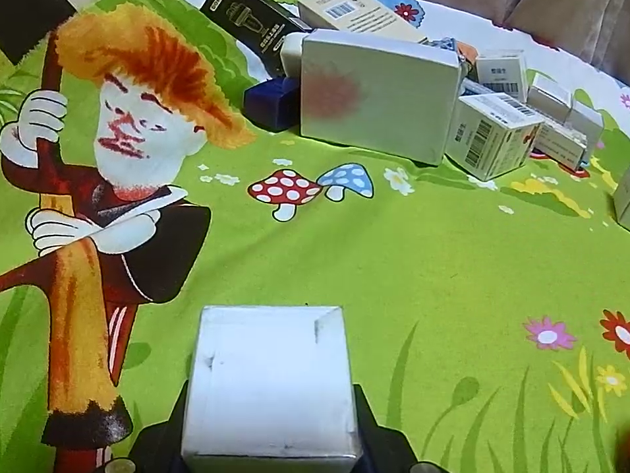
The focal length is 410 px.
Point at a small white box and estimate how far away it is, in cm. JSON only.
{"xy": [271, 423], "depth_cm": 8.8}
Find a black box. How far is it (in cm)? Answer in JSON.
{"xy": [235, 6], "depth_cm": 25.0}
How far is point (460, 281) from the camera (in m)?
0.16
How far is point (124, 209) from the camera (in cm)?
17.3
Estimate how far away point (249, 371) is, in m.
0.10
